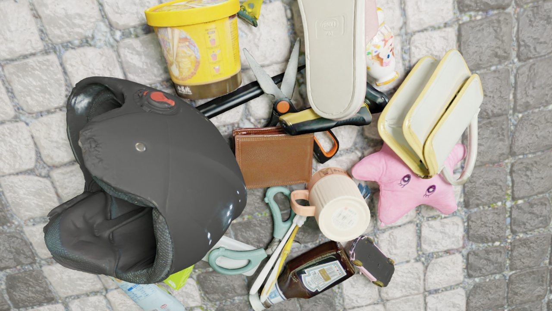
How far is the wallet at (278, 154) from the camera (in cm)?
60.3
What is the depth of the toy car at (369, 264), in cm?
70.8
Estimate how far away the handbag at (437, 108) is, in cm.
58.0
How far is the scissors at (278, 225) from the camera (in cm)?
66.6
